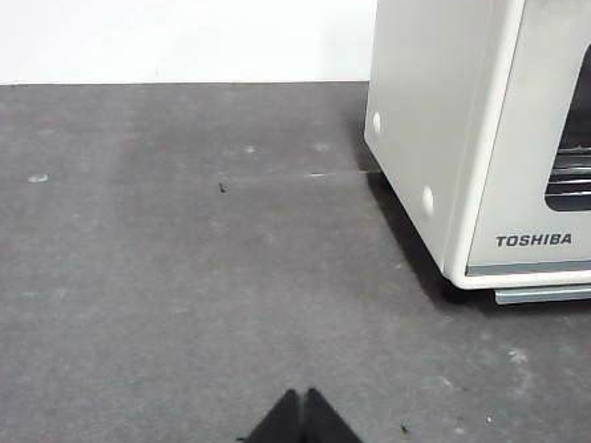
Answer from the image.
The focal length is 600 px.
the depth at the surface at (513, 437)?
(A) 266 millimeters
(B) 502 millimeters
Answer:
(A)
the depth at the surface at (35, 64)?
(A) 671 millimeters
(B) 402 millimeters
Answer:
(A)
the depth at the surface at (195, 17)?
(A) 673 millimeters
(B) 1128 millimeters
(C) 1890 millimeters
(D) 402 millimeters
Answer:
(A)
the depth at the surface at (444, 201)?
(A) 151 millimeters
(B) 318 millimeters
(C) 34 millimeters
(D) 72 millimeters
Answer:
(B)
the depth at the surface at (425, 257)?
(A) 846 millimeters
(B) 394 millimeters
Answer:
(B)
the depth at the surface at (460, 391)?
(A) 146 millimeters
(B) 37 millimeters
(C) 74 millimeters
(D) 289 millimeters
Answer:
(D)
